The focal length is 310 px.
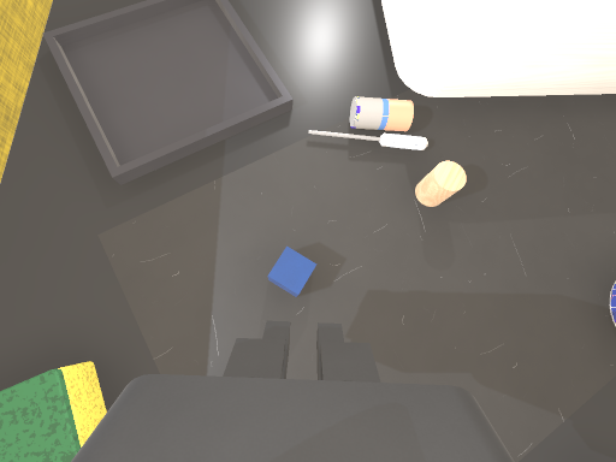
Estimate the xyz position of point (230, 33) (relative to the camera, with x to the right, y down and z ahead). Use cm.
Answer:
(-7.4, -18.8, 29.5)

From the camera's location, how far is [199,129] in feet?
0.869

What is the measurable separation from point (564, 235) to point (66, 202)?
1.362 feet

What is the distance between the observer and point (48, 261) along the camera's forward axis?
22.7 cm

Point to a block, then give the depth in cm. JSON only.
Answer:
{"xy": [291, 271], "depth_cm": 21.7}

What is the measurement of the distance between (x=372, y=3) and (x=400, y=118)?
0.158 m

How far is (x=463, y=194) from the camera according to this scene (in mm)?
276

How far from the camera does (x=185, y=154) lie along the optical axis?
10.15 inches

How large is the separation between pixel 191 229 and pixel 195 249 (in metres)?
0.017

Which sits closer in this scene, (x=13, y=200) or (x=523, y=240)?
(x=13, y=200)

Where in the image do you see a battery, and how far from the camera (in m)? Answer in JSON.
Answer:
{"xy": [381, 113], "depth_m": 0.262}

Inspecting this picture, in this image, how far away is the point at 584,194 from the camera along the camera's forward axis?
0.288 metres

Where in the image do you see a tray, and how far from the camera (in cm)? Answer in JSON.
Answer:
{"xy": [165, 81], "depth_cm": 27.4}

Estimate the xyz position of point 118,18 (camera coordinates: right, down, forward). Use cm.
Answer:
(-16.9, -19.0, 27.8)

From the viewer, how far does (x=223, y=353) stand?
0.222m

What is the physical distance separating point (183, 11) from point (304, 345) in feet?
1.062

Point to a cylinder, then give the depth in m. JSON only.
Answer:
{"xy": [440, 183], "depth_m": 0.237}

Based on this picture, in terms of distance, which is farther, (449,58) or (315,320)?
(449,58)

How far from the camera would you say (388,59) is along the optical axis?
1.014ft

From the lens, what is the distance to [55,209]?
9.37 inches

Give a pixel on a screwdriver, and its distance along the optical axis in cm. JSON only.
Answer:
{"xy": [385, 140], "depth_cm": 27.1}

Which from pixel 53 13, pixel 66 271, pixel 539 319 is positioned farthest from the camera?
pixel 53 13
